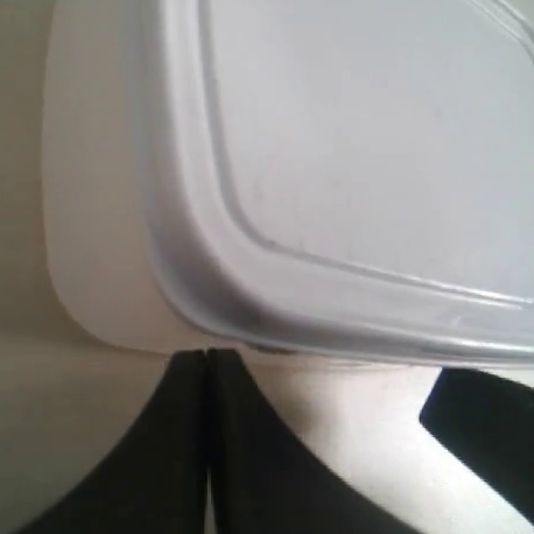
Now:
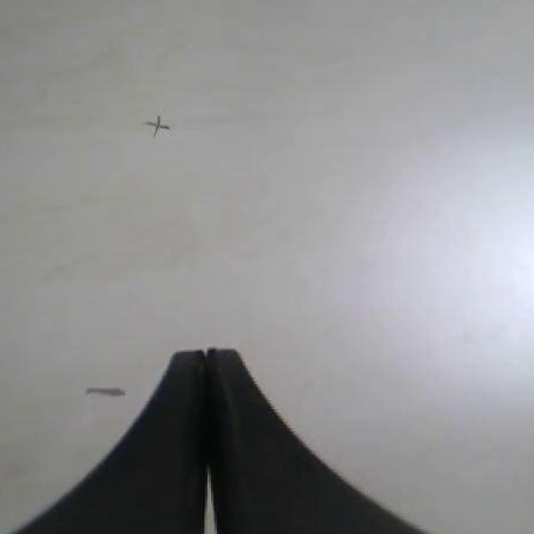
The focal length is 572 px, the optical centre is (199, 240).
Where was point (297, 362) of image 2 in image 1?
out of view
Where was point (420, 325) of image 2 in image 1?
out of view
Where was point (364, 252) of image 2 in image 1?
out of view
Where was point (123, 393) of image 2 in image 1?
out of view
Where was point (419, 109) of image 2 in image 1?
out of view
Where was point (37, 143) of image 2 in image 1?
out of view
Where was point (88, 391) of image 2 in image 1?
out of view
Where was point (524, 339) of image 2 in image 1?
out of view
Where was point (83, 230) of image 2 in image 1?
out of view
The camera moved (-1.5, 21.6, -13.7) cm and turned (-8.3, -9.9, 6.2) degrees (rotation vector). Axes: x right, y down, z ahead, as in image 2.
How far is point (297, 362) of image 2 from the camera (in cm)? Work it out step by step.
Same point in image 1: out of view, so can't triangulate
Depth: about 23.2 cm
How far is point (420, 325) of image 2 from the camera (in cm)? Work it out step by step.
Same point in image 1: out of view, so can't triangulate
Depth: about 26.4 cm
